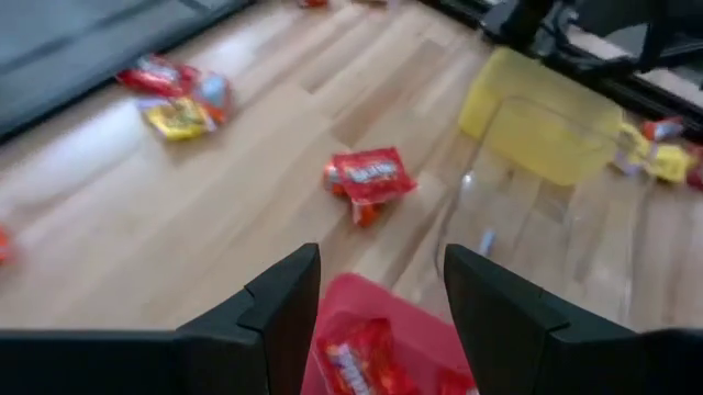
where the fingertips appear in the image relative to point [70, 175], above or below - below
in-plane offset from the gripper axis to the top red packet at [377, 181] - 1.4 cm to the right / 5.6 cm down
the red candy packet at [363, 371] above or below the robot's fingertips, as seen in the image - below
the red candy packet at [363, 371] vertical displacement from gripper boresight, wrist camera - 17.9 cm down
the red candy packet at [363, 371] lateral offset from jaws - 0.3 cm to the left
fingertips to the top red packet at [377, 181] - 27.5 cm
